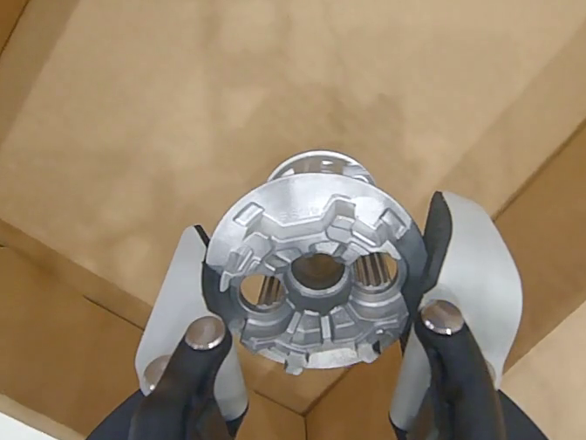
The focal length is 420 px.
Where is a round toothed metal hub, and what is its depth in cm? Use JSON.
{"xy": [303, 231], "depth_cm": 10.5}
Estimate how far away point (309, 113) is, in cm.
17.3
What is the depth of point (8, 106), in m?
0.161
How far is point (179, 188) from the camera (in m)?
0.183
